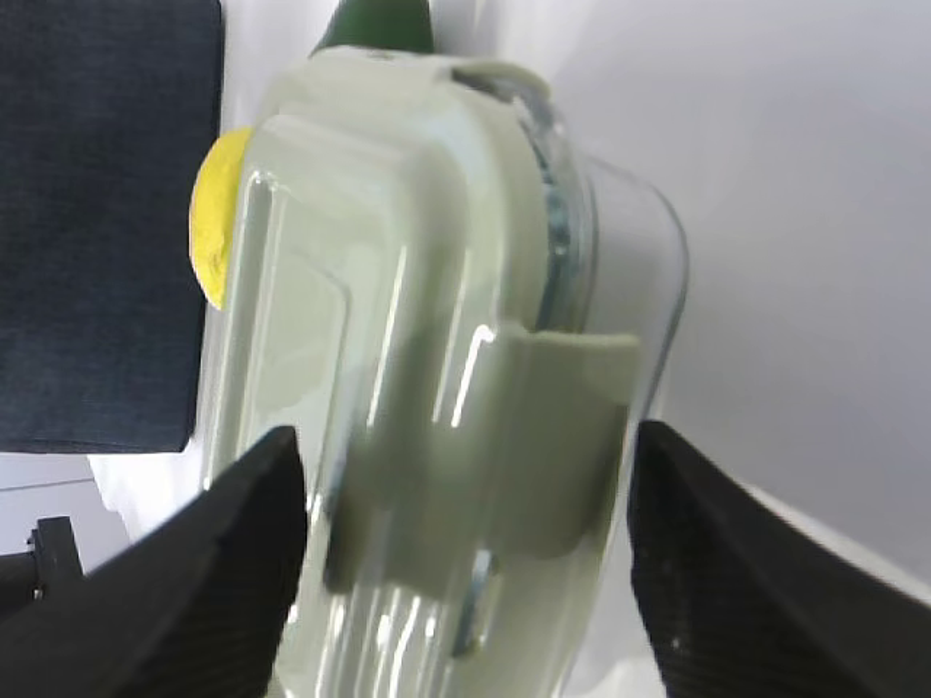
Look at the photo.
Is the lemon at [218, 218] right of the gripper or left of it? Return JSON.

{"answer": "left"}

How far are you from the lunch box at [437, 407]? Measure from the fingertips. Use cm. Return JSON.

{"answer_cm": 2.0}

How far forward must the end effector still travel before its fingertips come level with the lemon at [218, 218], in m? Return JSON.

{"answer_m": 0.129}

